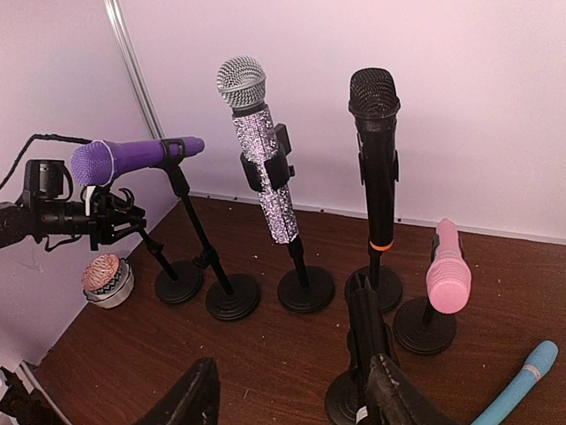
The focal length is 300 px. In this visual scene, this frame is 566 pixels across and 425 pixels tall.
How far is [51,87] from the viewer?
0.52 meters

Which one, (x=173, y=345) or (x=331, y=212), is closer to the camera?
(x=173, y=345)

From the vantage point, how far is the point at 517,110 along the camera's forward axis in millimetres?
420

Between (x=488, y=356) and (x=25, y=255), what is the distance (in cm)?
95.2

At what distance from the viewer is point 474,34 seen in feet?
1.25

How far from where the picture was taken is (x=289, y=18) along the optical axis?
504 mm

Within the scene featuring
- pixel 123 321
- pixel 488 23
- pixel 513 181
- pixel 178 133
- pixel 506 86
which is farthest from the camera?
pixel 178 133

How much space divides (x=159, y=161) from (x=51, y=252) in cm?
49.3

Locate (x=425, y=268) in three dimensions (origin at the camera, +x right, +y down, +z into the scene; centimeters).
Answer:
(28.3, 11.1, 55.0)

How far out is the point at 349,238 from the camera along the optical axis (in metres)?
0.66

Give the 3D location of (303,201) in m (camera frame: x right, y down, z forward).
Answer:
(0.054, -0.029, 0.799)

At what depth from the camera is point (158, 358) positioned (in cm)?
49.5

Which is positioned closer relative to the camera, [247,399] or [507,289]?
[247,399]

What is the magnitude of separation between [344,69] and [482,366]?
58.6 cm

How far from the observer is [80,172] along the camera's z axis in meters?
0.25

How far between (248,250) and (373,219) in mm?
389

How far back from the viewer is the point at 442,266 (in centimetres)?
24.5

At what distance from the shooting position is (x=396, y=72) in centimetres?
49.2

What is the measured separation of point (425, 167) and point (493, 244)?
0.764 feet

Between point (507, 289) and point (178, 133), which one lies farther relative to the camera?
point (178, 133)

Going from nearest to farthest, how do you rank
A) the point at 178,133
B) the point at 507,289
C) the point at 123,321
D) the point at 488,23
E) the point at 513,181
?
1. the point at 488,23
2. the point at 507,289
3. the point at 513,181
4. the point at 123,321
5. the point at 178,133

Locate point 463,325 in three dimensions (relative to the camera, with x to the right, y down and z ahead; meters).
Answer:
(0.312, 0.197, 0.433)

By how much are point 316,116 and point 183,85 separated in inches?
14.40
